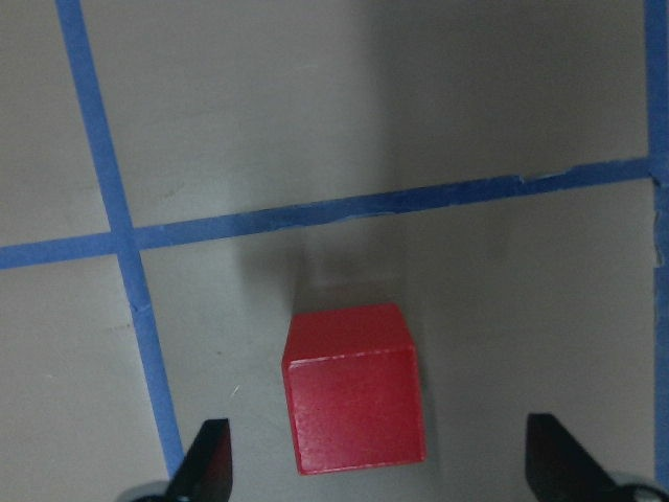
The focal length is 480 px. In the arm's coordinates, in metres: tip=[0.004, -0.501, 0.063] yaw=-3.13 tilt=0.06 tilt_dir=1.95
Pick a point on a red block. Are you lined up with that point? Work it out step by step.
Red block: pixel (355, 392)
Where the gripper would land: (370, 400)
Error right in the picture ≈ -0.005 m
Error up in the picture ≈ 0.003 m
Picture right, in the arm's axes = (cos(yaw), sin(yaw)) = (cos(-3.13), sin(-3.13)) = (-1.000, -0.012)
Picture up, in the arm's axes = (-sin(yaw), cos(yaw)) = (0.012, -1.000)
Move = error right × picture right + error up × picture up = -0.005 × (-1.000, -0.012) + 0.003 × (0.012, -1.000) = (0.005, -0.003) m
Goal = tip + move = (0.004, -0.501) + (0.005, -0.003) = (0.009, -0.504) m
Length of the move = √(0.005² + (-0.003)²) = 0.006 m
Lined up (within 0.02 m)? 0.006 < 0.02, so yes
